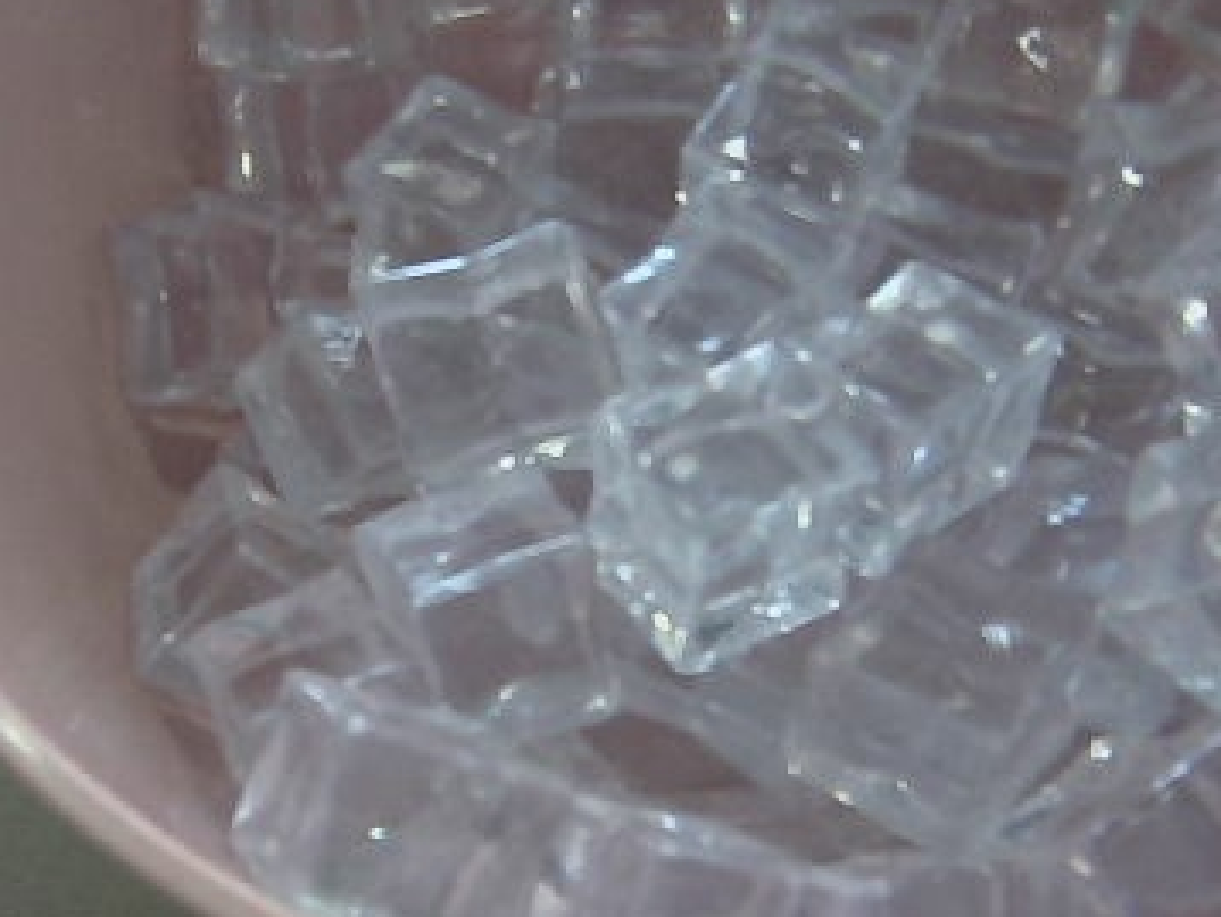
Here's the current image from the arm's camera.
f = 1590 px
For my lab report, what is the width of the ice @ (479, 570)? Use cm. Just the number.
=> 2.1
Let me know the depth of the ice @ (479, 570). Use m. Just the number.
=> 0.167
